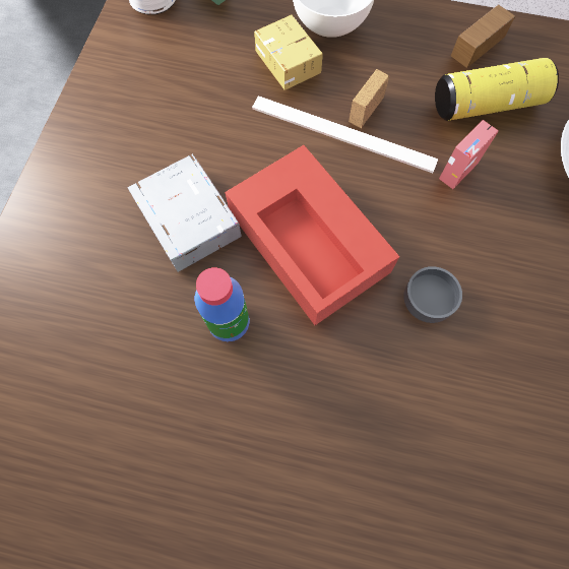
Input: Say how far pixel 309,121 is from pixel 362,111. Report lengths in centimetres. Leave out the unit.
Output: 6.7
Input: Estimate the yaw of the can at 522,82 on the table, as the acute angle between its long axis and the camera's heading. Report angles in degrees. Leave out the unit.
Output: 79
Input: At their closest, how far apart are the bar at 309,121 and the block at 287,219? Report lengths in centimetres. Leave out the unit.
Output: 5.5
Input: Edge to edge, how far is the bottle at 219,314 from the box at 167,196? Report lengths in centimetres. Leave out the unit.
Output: 5.7
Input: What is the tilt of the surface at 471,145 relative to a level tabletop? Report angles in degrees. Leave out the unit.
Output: 0
